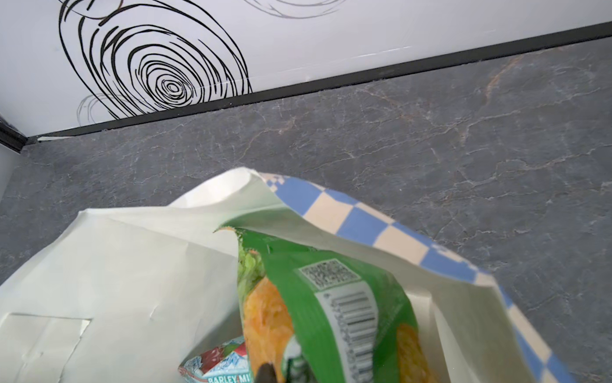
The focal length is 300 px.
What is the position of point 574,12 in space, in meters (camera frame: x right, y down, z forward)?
(0.340, -0.212, 0.422)

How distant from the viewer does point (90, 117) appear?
0.588m

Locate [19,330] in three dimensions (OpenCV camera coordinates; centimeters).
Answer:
(-13.5, 6.1, 12.3)

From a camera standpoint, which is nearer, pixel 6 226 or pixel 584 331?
pixel 584 331

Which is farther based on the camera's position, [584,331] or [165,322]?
[584,331]

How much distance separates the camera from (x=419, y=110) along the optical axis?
1.380ft

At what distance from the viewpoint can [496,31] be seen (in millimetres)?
441

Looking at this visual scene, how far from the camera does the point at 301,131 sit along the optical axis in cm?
44.8

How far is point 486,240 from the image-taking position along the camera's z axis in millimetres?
336

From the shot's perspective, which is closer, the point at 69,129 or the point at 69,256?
the point at 69,256

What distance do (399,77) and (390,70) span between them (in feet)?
0.093

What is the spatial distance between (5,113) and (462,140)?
0.873 meters

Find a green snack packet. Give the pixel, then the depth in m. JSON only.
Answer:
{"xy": [341, 307], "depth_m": 0.080}

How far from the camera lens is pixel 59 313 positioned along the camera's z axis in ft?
0.446

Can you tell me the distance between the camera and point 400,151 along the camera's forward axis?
0.401 m

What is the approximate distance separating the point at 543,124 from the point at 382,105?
184 mm

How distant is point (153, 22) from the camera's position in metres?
0.432

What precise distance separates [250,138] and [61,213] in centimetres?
37.1
